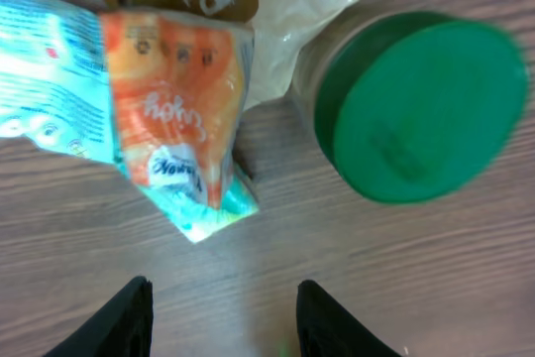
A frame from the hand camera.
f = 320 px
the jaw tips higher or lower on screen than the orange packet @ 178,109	Lower.
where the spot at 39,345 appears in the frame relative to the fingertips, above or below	Below.
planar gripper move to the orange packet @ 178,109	2.0 centimeters to the left, then 4.4 centimeters up.
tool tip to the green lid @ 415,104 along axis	3.2 centimeters.
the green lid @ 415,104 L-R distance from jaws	5.9 centimeters to the right.
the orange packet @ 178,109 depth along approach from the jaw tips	4.8 centimeters.
